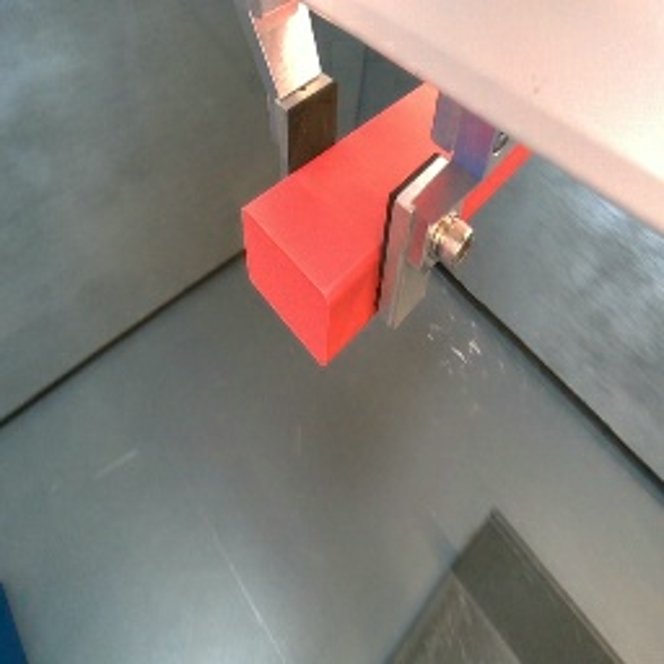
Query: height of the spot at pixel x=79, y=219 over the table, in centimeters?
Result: 6.0 cm.
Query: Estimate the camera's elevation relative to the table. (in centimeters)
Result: 26.7 cm.
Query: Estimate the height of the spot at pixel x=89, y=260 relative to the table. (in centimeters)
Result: 4.3 cm.
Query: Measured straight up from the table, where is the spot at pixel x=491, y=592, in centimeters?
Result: 1.5 cm.
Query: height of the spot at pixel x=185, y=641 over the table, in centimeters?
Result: 0.0 cm.
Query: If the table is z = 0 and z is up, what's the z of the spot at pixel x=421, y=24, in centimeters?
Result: 23.4 cm.
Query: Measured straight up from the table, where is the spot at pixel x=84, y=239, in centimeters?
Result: 5.2 cm.
